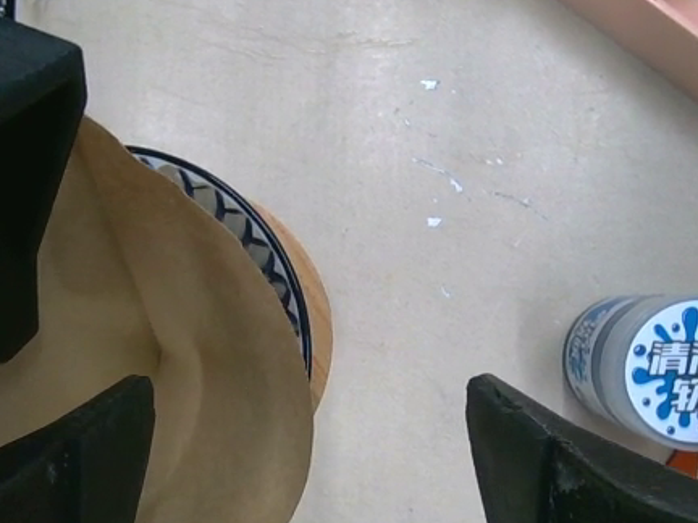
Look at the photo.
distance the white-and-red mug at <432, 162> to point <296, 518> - Not found.
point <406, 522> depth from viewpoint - 327 mm.
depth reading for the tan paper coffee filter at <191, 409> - 132 mm.
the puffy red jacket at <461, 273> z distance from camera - Not found.
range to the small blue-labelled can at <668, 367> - 262 mm.
